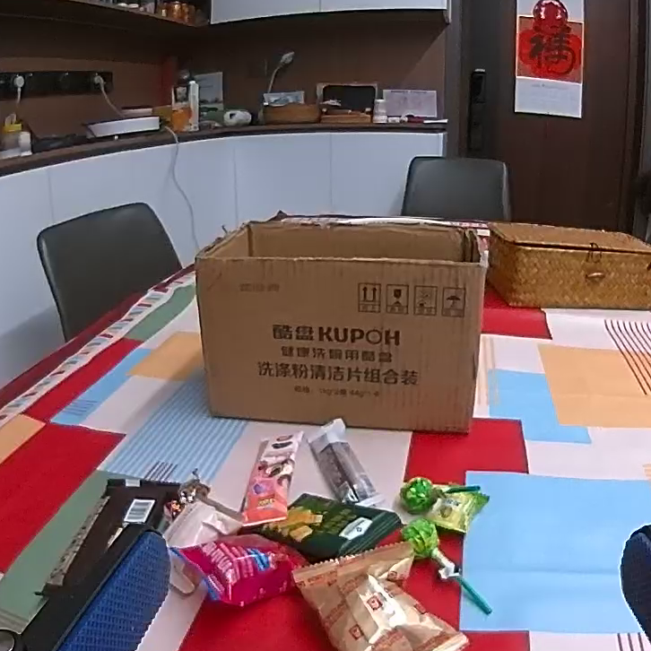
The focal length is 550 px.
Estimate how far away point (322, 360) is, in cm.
44.9
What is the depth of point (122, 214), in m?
1.107
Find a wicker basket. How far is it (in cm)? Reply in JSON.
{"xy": [539, 266], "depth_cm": 76.0}
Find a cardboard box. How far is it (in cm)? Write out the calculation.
Pixel: (354, 323)
Opposite edges: (200, 318), (480, 329)
Size in the image = √((480 - 200)² + (329 - 318)²) = 280 px
Actual size ≈ 22.9 cm
Depth = focal length · actual size / size in the image = 550 · 22.9 / 280 = 45.0 cm
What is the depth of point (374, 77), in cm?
227.2
